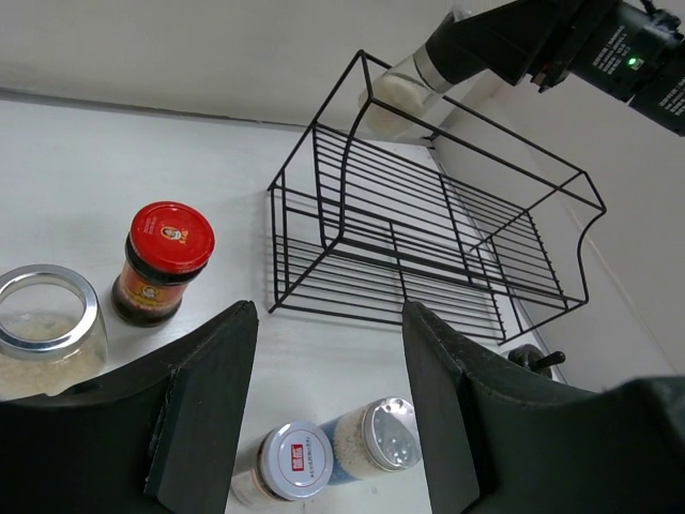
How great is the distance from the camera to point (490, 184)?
0.936 metres

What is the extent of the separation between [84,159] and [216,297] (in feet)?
0.732

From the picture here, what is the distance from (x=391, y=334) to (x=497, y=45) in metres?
0.390

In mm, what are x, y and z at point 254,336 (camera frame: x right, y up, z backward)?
(-32, -25, -146)

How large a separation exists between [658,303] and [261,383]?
2.253 ft

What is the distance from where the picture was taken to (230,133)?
63.6 cm

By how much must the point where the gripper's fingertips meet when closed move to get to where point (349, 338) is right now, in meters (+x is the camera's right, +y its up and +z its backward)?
(0.010, -0.083, -0.404)

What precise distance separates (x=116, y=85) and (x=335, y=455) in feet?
1.691

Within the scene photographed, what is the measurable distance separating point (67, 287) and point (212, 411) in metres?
0.276

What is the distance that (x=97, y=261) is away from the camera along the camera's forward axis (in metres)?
0.431

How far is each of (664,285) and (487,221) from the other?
34.9 cm

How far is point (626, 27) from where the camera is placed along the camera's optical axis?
0.268 m

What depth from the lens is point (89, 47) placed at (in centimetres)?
47.8

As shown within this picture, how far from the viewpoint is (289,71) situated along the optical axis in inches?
24.87

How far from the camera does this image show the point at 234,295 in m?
0.496

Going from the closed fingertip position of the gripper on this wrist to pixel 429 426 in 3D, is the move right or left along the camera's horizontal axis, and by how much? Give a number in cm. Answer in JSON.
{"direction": "right", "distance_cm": 2.7}

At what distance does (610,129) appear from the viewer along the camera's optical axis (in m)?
0.748

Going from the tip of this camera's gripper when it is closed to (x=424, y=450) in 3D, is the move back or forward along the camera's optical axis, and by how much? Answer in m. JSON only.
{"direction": "back", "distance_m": 0.038}

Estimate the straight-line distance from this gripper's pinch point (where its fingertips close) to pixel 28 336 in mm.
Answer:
249

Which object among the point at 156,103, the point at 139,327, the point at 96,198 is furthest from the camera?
the point at 156,103

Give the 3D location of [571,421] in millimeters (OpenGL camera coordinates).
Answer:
(24, -17, -45)

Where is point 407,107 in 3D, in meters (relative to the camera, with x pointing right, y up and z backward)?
(0.061, 0.155, -0.415)

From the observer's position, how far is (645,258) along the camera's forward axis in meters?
0.724

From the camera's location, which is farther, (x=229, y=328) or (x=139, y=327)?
(x=139, y=327)

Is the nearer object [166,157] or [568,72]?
[568,72]

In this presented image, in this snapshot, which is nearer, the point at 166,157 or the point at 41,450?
the point at 41,450

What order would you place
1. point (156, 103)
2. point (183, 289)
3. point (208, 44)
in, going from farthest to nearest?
point (156, 103), point (208, 44), point (183, 289)
